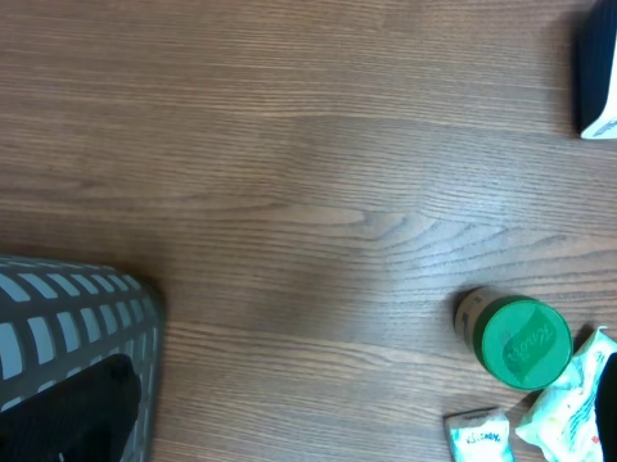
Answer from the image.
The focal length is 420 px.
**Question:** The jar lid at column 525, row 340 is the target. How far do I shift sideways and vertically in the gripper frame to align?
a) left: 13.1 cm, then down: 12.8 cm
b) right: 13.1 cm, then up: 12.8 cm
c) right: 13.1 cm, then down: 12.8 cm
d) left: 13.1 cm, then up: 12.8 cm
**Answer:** c)

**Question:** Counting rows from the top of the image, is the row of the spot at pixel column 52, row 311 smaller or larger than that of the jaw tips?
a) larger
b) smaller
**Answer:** b)

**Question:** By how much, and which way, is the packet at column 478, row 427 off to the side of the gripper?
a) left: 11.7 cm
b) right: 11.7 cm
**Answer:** b)

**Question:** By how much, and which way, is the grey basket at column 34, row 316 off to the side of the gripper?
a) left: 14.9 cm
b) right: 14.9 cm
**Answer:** a)

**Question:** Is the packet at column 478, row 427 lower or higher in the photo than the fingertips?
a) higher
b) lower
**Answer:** b)

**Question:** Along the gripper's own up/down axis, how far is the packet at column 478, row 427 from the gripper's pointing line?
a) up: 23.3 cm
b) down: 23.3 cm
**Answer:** b)

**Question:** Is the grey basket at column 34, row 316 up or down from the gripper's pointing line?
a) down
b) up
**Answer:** a)

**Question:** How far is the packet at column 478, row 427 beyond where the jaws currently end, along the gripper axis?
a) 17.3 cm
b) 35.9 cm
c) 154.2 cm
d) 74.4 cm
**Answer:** a)

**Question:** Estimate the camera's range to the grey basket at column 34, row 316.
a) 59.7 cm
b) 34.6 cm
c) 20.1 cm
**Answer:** c)

